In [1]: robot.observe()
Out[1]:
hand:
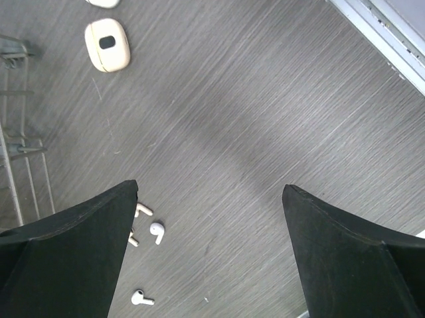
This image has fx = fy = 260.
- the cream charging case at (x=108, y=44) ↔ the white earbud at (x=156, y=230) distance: 0.226 m
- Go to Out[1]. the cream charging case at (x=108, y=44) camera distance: 0.276 m
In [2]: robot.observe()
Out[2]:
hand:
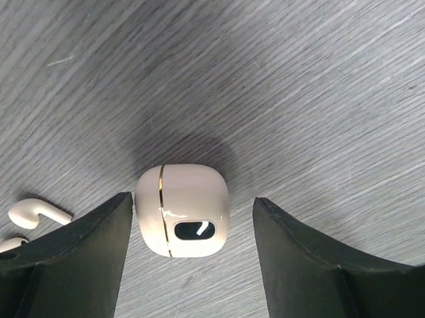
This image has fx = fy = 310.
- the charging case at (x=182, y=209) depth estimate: 0.133 m
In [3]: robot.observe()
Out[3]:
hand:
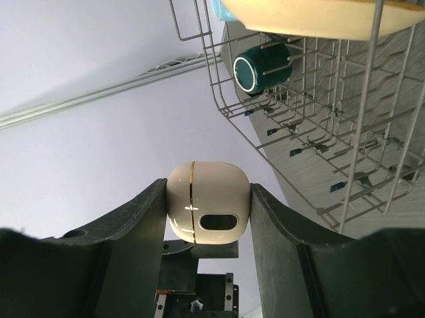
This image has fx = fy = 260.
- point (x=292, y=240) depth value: 0.067 m
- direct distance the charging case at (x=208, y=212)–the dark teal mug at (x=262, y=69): 0.407 m
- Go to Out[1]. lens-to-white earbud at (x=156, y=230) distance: 0.333 m
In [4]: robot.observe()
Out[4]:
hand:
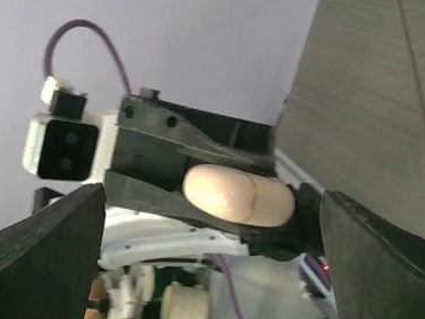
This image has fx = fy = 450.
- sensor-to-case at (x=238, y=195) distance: 0.203 m
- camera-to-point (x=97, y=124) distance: 0.314 m
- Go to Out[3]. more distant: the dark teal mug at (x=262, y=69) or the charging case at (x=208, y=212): the dark teal mug
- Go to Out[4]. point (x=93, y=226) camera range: 0.136 m
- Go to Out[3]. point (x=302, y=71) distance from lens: 0.508 m
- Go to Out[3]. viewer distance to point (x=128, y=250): 0.075 m
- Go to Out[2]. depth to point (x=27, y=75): 0.125 m
